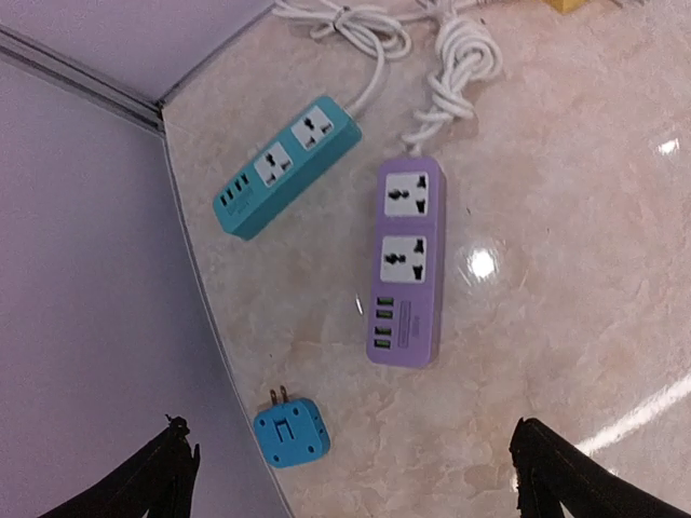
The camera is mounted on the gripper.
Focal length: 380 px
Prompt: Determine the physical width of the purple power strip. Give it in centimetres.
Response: 5.2 cm

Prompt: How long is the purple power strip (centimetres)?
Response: 15.5 cm

